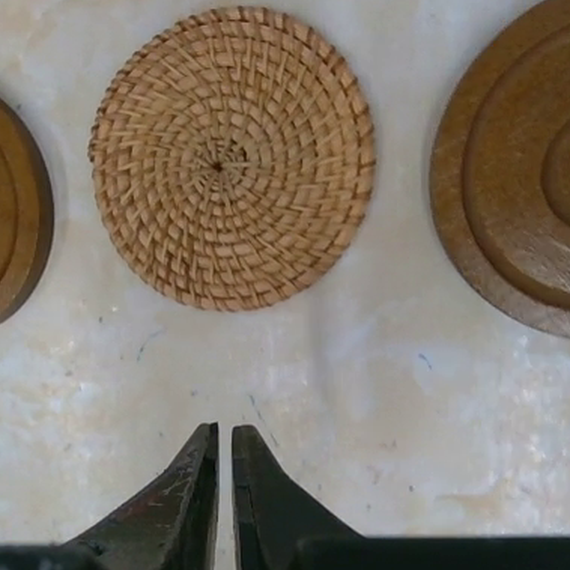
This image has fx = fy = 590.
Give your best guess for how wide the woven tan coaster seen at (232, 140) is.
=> 0.105 meters
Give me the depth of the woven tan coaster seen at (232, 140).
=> 0.212 meters
